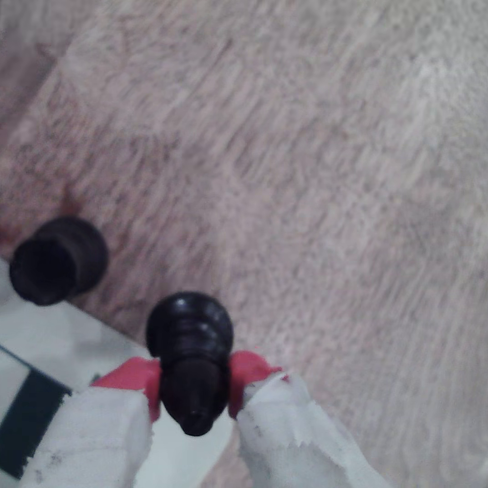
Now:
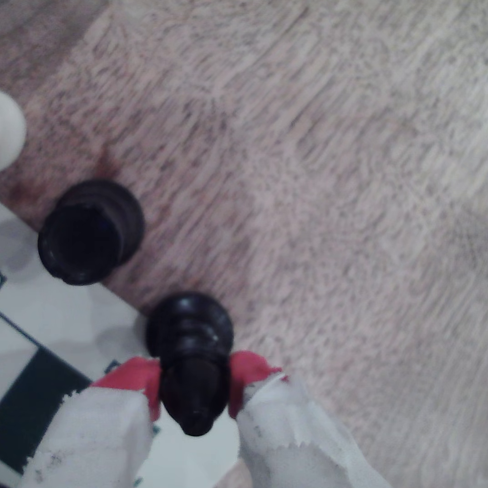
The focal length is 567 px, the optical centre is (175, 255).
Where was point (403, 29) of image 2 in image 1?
[324, 43]
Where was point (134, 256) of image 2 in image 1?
[102, 280]
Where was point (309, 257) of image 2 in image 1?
[258, 263]
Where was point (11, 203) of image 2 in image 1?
out of view
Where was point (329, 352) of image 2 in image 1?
[290, 348]
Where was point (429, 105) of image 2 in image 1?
[357, 109]
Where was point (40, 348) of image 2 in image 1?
[31, 369]
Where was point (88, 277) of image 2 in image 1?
[53, 299]
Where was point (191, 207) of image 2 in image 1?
[147, 232]
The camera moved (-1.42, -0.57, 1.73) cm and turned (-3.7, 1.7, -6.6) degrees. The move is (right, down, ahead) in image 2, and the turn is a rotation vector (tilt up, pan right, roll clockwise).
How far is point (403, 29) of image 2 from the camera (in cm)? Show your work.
Match in image 1: (324, 43)
Lens distortion: too large to triangulate
Depth by eye ≈ 12.5 cm
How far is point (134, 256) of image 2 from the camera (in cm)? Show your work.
Match in image 1: (102, 280)
Lens distortion: small
With the camera's turn undone = (102, 280) rotated by (3.7, -1.7, 6.6) degrees = (85, 234)
Shift in x = 85 − 134 = -49 px
Pixels from centre = 85 − 175 = -90 px
Depth = (focal length × move right − pixels from centre × move ahead) ÷ shift = (567 × (-1.42) − (-90) × 1.73) ÷ (-49) = (-805.14 − (-155.7)) ÷ (-49) = -649.44 ÷ (-49) = 13.3 cm
